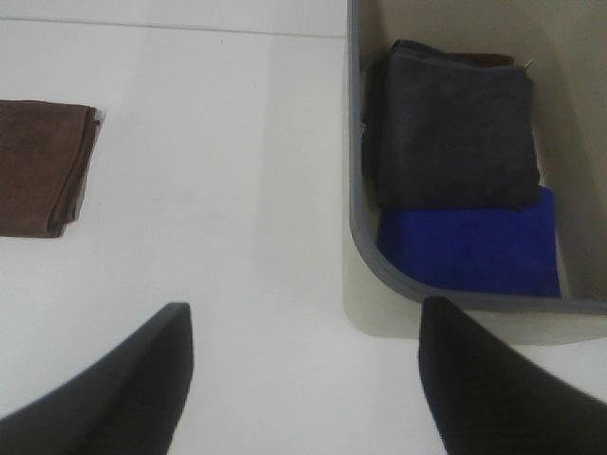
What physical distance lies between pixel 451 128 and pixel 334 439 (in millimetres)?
315

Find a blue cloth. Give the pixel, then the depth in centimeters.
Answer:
[469, 243], 44.8 centimeters

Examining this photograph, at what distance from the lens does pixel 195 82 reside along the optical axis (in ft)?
1.84

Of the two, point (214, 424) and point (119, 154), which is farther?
point (119, 154)

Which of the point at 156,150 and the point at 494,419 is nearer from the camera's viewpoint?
the point at 494,419

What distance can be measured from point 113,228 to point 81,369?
0.13m

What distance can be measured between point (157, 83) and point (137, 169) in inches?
4.59

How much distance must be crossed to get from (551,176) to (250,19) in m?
0.40

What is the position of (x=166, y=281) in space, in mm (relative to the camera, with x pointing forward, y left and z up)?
(452, 130, -66)

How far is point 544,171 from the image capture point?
517 mm

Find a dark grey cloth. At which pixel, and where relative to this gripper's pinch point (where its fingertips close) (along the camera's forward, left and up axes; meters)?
(451, 134), offset (0.363, -0.150, 0.110)

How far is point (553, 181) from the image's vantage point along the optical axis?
1.648ft

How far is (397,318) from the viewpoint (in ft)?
1.08

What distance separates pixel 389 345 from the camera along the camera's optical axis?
43.4 cm

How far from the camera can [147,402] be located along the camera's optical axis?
3.45 inches

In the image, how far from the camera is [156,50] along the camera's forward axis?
579mm

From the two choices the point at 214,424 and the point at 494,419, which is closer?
the point at 494,419

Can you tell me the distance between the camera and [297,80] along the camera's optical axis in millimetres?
569

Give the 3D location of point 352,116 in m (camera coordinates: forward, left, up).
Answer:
(0.299, -0.031, 0.060)
